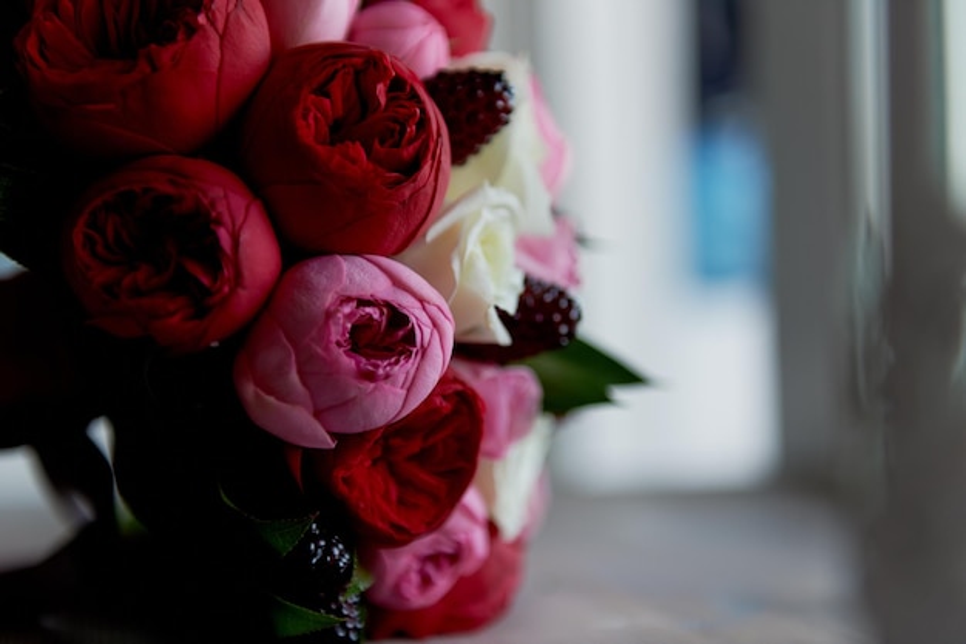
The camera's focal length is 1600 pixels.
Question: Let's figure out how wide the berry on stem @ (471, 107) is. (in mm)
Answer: 19 millimetres

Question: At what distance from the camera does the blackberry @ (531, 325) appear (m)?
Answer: 0.366 metres

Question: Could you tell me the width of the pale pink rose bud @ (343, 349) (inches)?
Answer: 1.8 inches

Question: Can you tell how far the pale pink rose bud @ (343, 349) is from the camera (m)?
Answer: 0.322 metres

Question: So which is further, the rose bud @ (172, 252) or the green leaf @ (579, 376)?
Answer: the green leaf

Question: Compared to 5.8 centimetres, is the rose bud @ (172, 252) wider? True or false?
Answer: false

